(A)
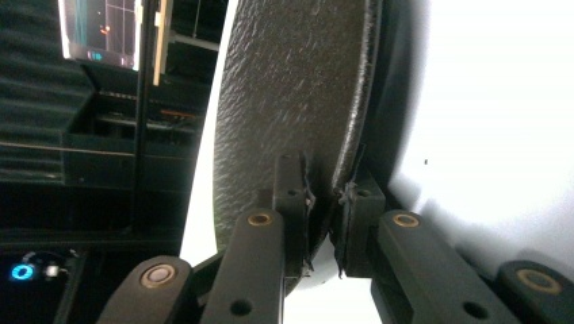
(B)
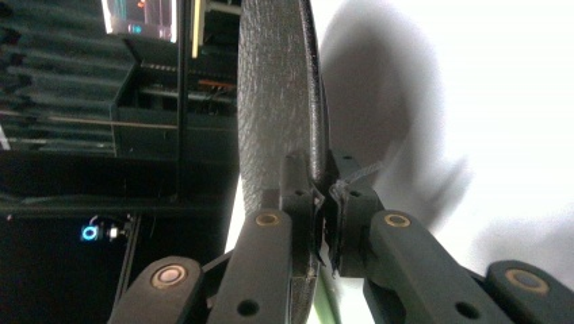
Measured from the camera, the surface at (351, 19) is 20 cm away.
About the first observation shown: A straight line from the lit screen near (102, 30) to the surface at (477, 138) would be 174 cm long.
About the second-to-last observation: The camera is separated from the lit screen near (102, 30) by 140 cm.
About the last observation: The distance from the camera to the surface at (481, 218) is 10 cm.
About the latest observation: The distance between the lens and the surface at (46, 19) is 166 cm.
